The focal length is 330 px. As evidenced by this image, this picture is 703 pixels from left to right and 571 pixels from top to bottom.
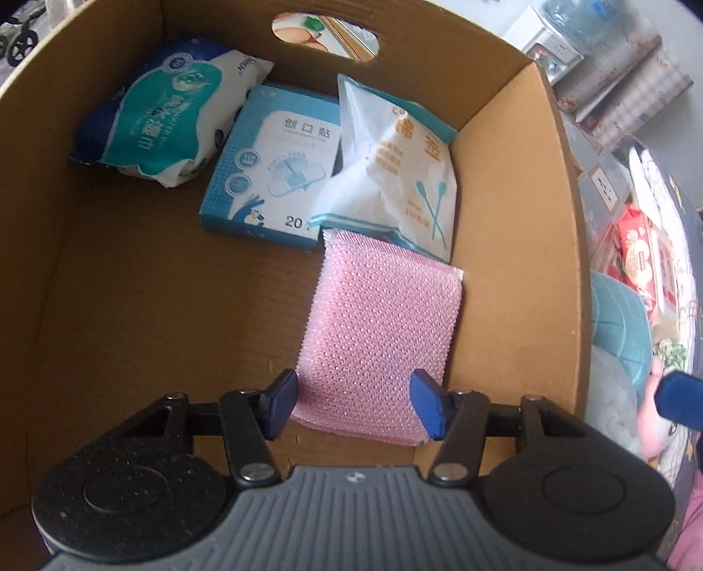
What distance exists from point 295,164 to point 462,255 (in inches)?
4.62

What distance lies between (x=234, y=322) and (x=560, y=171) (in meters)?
0.20

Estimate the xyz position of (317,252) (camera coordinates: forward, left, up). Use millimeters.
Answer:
(201, 23, 29)

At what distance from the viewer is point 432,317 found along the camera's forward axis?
0.582 feet

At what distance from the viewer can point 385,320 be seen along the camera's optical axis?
0.17 metres

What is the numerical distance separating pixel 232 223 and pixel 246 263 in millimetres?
29

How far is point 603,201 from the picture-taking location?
0.35 metres

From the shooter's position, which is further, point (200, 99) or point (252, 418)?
point (200, 99)

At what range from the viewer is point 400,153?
17.9 cm

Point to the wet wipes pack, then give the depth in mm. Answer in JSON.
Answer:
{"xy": [172, 114], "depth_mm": 141}

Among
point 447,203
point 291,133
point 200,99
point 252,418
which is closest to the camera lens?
point 252,418

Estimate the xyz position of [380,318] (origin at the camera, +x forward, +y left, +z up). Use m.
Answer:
(0.166, -0.013, -0.009)

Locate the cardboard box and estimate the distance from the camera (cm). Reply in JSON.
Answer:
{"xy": [567, 246], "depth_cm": 12.5}

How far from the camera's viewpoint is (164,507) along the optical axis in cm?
4.4

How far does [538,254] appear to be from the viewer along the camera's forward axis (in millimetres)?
142

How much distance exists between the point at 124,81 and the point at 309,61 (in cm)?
13.4

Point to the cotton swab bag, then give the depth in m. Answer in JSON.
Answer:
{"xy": [396, 176], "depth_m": 0.175}

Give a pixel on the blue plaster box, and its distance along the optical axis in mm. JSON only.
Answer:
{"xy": [273, 185], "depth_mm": 171}

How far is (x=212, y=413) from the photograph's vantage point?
89mm

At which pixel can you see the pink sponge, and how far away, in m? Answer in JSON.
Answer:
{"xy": [382, 338], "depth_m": 0.165}

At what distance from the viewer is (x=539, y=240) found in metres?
0.14
